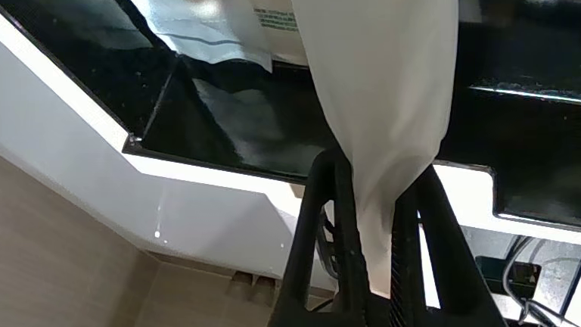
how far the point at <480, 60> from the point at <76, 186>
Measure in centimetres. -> Just about 119.6 centimetres.
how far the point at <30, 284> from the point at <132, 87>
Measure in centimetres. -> Just about 130.2 centimetres.
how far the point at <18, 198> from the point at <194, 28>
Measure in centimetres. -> Just about 125.3 centimetres.
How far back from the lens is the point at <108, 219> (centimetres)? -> Estimated at 136.6 centimetres.
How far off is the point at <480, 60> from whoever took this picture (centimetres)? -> 14.7 centimetres or so.
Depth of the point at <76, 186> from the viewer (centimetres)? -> It's roughly 120.1 centimetres from the lens.
